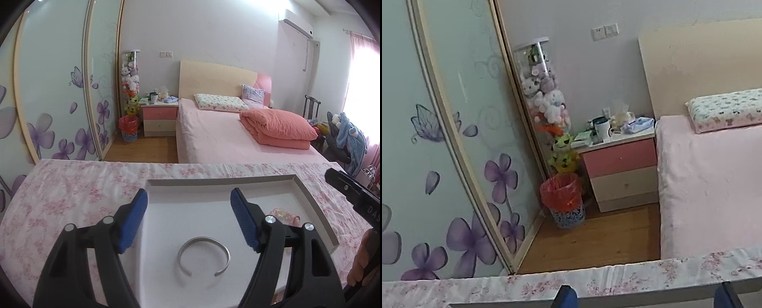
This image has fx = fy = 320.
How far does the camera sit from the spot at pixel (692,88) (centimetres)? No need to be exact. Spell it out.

One hundred ninety-three centimetres

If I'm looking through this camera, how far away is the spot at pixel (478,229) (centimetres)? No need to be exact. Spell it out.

One hundred fifty-eight centimetres

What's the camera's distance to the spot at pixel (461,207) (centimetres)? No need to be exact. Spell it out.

One hundred fifty-one centimetres

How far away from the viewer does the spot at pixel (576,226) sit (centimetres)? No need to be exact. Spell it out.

Two hundred centimetres

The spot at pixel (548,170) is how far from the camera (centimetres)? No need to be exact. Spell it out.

Two hundred forty-five centimetres

